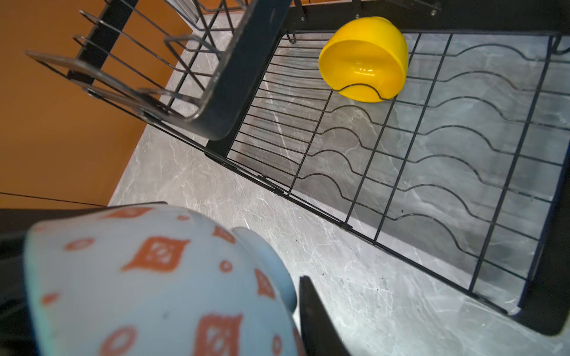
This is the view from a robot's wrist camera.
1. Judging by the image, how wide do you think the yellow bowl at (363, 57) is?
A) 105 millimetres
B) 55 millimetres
A
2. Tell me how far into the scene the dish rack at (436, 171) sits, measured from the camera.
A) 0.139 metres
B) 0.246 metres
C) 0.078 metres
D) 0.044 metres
B
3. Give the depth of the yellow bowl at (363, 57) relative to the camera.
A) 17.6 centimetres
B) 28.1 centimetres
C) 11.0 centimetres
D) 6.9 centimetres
B
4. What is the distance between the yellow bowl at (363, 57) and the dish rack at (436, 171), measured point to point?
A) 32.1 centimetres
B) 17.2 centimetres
B
